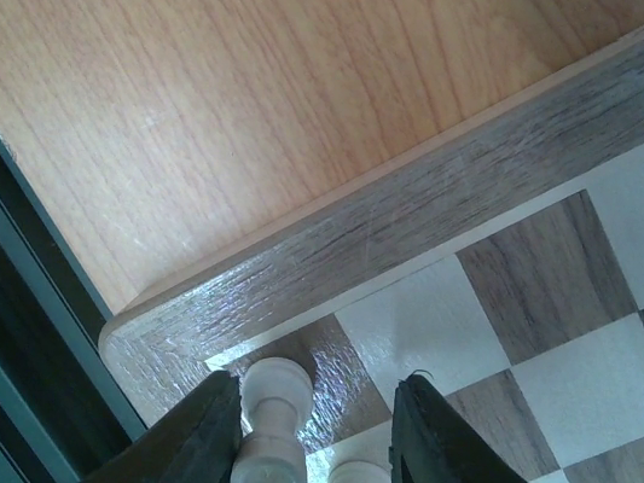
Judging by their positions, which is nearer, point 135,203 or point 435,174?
point 435,174

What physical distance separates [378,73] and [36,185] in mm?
98

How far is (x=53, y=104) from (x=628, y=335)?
15.3 centimetres

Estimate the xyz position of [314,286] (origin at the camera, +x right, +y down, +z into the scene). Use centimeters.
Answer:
(-0.2, 1.0, 10.7)

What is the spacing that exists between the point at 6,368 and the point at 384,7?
15.7 centimetres

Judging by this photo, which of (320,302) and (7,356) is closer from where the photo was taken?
(320,302)

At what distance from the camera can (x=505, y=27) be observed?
115 millimetres

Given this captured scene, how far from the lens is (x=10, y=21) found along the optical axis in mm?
120

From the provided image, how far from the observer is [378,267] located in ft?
0.344

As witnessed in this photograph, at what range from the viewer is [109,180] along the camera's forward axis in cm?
12.9

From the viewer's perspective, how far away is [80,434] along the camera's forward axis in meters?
0.160

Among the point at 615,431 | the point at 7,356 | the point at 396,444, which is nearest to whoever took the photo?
the point at 396,444

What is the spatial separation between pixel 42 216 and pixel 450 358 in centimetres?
13.6

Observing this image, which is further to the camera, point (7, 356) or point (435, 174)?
point (7, 356)

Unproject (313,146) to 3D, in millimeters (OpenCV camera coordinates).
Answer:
(-2, -25, 124)

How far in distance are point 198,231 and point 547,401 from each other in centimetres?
9.8

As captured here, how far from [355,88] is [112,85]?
64 mm

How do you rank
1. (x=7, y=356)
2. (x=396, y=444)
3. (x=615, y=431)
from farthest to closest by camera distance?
(x=7, y=356)
(x=615, y=431)
(x=396, y=444)

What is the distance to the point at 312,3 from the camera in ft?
0.380

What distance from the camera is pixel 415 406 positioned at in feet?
0.251

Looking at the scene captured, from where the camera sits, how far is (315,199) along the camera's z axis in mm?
124

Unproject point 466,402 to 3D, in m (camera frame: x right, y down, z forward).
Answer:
(0.034, 0.038, 0.112)

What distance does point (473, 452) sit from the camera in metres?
0.062
